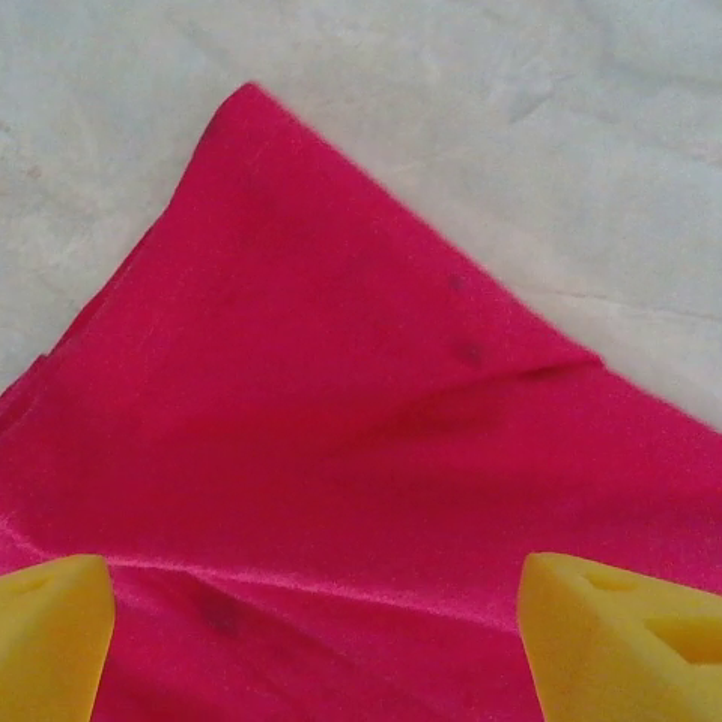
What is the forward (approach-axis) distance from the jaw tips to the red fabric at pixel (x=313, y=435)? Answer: Approximately 7.3 centimeters.
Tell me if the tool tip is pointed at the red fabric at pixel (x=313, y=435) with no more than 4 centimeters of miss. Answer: yep
